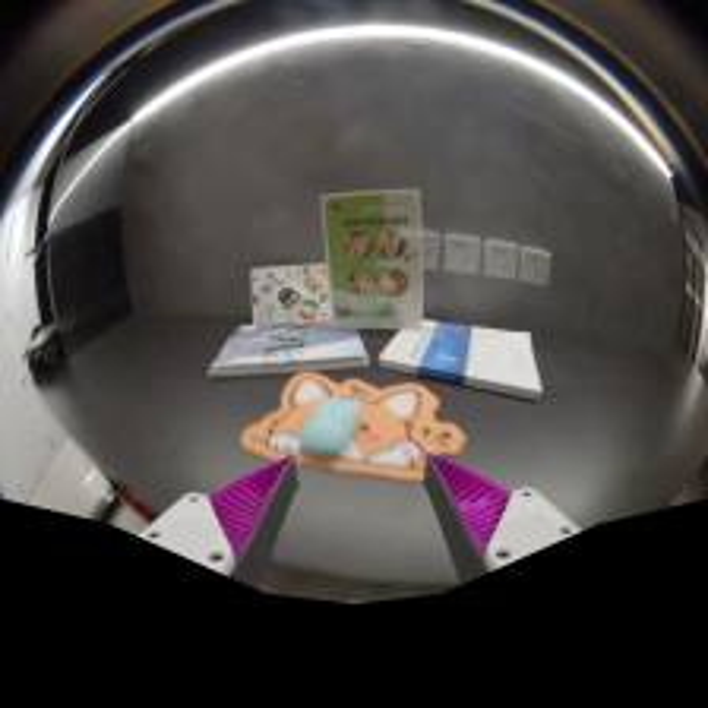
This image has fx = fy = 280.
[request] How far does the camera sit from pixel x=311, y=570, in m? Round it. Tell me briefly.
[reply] Estimated at 0.19 m.
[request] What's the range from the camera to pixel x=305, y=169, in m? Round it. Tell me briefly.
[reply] Roughly 0.56 m.
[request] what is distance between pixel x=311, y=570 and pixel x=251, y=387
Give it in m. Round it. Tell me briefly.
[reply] Estimated: 0.33 m.
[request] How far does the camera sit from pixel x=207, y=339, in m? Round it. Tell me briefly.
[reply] Maybe 0.63 m.
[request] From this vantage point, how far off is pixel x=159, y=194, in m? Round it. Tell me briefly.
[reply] The depth is 0.63 m.
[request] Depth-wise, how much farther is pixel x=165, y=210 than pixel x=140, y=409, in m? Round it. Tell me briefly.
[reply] Around 0.28 m, I think.
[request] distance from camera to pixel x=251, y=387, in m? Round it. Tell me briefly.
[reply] 0.45 m.
